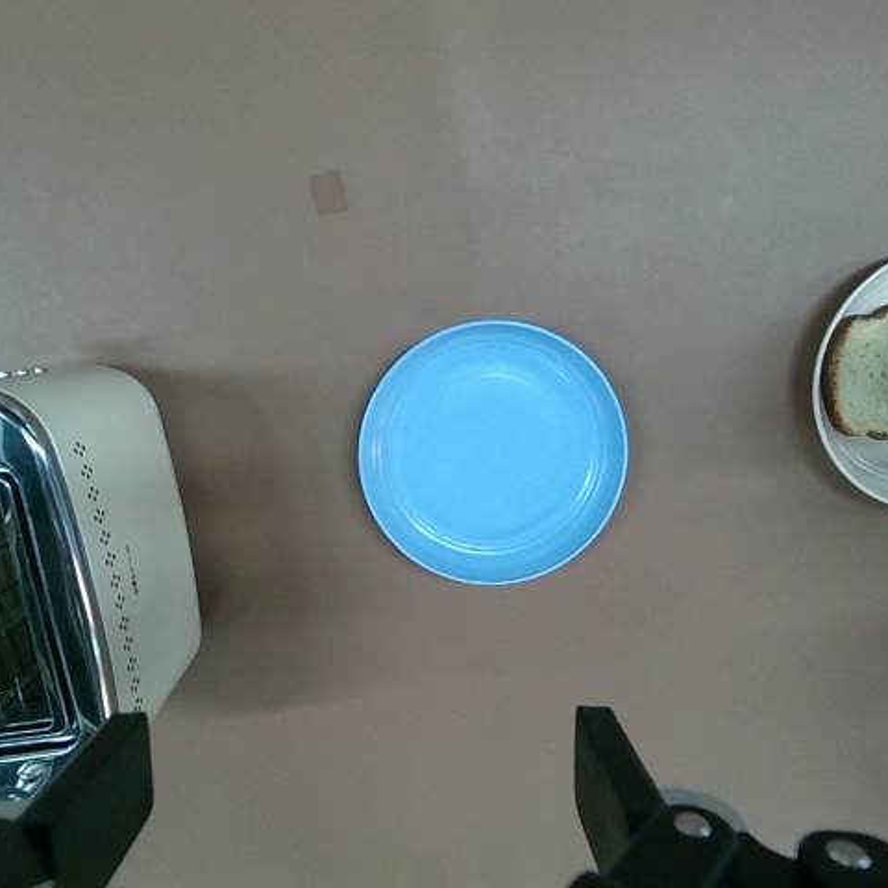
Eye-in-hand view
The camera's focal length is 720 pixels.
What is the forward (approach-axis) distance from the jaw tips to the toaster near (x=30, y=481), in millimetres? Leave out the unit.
210
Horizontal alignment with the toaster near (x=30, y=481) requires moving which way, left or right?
left
